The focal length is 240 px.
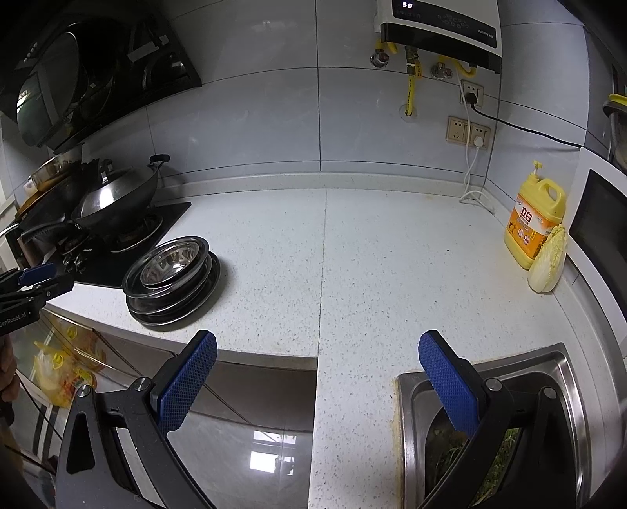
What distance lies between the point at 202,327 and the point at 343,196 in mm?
510

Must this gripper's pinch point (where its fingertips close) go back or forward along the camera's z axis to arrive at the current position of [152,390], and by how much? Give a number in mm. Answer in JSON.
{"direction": "back", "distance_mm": 66}

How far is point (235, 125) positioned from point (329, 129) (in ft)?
0.93

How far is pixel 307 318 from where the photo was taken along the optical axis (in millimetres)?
354

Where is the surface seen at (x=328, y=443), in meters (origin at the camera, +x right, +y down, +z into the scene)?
(0.014, 0.202, 0.215)

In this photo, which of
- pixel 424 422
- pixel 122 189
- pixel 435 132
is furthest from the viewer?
pixel 435 132

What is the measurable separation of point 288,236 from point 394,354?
33.1cm

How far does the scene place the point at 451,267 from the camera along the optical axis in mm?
432

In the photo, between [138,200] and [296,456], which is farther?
[296,456]

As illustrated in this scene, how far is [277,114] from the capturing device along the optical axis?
0.59 metres

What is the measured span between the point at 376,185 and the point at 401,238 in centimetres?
26.6

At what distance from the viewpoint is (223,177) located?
719 mm

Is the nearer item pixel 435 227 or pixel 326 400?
pixel 326 400

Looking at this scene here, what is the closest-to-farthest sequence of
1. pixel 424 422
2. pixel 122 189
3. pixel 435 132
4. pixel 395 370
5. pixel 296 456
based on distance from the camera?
pixel 424 422 → pixel 395 370 → pixel 122 189 → pixel 435 132 → pixel 296 456

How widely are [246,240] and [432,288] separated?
0.39m

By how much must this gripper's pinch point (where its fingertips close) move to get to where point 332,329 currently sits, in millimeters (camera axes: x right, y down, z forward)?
(24, 59, 209)

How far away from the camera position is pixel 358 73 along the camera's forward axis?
1.620 ft

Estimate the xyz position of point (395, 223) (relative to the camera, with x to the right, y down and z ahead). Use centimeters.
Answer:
(19.5, -9.9, 55.6)

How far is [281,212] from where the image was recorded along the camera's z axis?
0.61 meters

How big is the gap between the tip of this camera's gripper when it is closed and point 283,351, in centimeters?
20.6

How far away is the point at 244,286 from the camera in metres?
0.41

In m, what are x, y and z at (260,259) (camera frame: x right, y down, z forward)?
(-0.109, -0.008, 0.465)

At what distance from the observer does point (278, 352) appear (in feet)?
1.02

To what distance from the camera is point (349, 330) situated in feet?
1.10

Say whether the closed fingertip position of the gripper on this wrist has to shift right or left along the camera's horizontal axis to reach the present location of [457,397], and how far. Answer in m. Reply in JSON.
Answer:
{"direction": "right", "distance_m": 0.052}

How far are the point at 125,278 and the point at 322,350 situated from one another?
36.8cm

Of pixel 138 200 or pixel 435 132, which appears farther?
pixel 435 132
